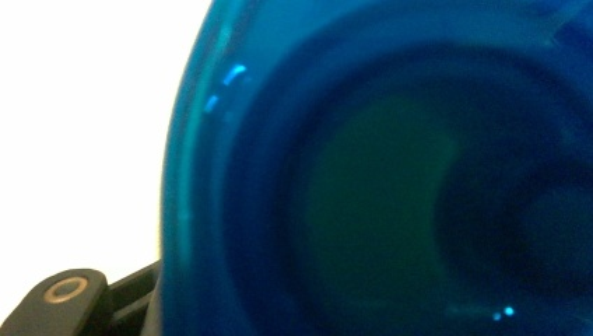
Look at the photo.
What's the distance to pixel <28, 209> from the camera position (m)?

0.200 metres

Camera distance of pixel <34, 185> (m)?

0.201 metres

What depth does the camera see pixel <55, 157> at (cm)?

20.0 centimetres

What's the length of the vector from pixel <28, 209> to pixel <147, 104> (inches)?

4.2 inches

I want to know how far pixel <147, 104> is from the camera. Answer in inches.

7.8 inches

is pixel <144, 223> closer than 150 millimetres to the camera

no

